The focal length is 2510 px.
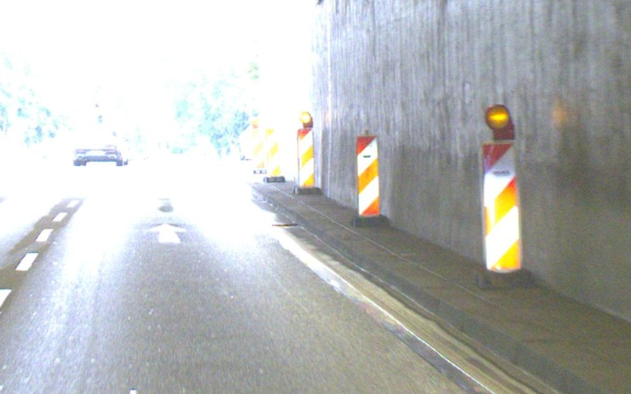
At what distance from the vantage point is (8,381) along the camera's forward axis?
45.6 feet

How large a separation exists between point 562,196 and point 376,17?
17.1 m

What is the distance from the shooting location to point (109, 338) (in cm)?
1656

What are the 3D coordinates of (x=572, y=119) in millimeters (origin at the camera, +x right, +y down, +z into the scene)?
(2030, -612, 19976)

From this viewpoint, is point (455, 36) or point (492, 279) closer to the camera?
point (492, 279)

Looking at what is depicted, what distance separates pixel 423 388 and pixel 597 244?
5430mm

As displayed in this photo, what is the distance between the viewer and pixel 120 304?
1950cm

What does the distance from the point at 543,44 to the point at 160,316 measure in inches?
187

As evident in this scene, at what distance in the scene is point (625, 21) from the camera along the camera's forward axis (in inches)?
686

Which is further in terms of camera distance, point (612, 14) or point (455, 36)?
point (455, 36)

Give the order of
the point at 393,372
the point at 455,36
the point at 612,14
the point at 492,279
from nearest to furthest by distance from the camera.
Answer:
the point at 393,372 → the point at 612,14 → the point at 492,279 → the point at 455,36

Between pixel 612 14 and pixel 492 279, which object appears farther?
pixel 492 279

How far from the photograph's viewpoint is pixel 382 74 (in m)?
36.6

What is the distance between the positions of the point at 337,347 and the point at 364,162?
76.8 ft

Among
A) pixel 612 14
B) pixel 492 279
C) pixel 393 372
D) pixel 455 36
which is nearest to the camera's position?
pixel 393 372

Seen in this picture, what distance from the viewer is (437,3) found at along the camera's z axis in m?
28.8

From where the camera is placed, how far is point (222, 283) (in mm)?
21271

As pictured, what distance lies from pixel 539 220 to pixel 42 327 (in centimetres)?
488

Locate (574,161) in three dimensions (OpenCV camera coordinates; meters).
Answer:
(2.04, -0.28, 19.93)

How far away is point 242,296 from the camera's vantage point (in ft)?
65.7

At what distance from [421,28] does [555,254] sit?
10176 mm

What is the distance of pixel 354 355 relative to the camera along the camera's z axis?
1531 cm

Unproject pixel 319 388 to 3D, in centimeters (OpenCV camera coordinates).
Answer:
(2, 103, 1367)
